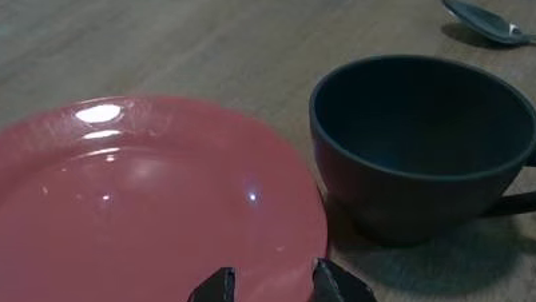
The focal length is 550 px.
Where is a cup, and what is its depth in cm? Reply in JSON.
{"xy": [405, 157], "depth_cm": 29.7}
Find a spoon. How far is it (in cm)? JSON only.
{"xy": [485, 23], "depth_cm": 43.3}
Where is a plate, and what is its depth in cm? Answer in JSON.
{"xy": [40, 267], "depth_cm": 26.2}
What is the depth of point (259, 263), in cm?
25.5
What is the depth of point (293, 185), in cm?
28.3
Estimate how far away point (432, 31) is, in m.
0.451
